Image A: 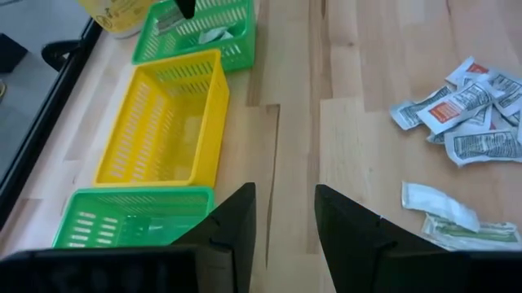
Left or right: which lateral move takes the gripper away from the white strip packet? left
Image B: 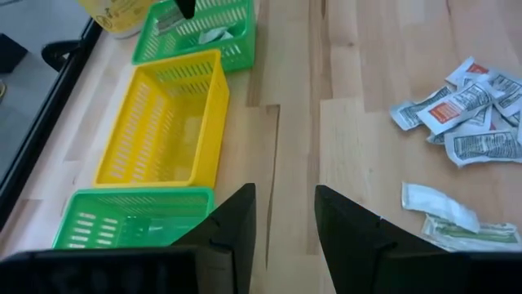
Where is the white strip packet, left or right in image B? right
